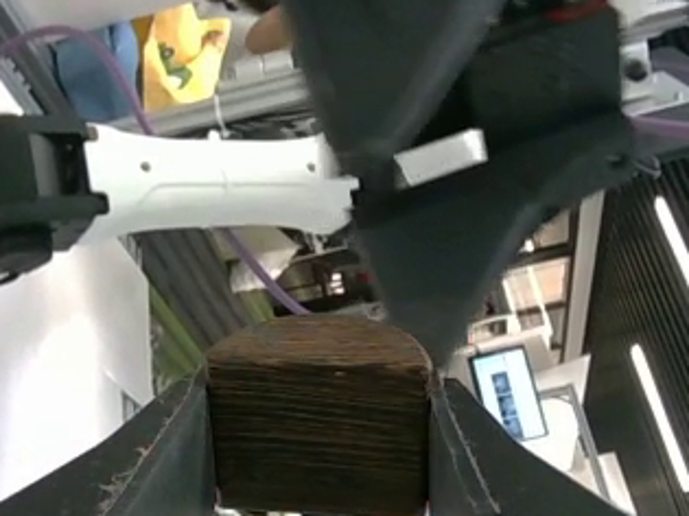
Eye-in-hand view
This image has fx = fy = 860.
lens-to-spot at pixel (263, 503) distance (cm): 14.1
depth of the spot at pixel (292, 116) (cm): 96.3
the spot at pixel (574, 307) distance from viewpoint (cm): 463.7
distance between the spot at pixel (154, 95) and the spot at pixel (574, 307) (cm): 387.2
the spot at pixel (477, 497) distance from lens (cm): 8.8
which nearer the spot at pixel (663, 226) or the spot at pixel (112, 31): spot at pixel (112, 31)
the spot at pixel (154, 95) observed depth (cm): 109.6
